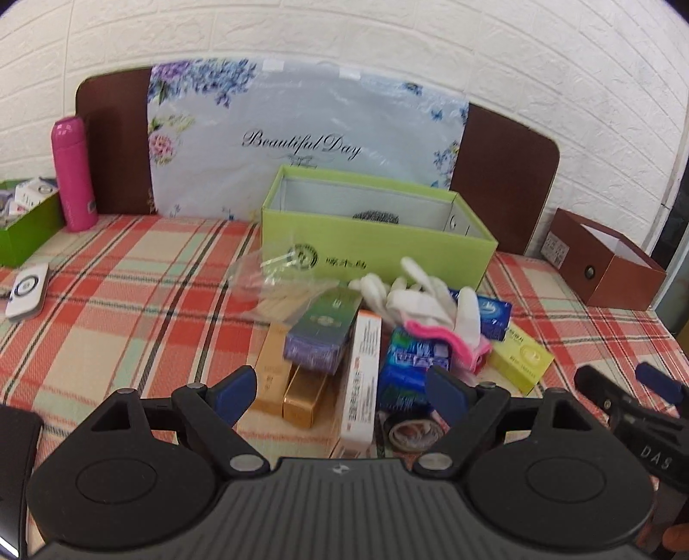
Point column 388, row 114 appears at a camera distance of 40.9 cm.
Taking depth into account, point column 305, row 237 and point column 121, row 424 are 28.8 cm apart.
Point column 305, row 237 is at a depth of 34.3 cm.
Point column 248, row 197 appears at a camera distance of 47.5 cm.
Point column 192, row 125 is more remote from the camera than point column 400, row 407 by 14.7 cm.
